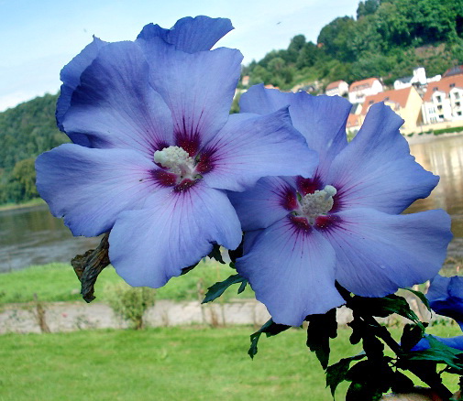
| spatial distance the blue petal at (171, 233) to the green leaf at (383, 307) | 106 millimetres |
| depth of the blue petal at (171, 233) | 291 millimetres |
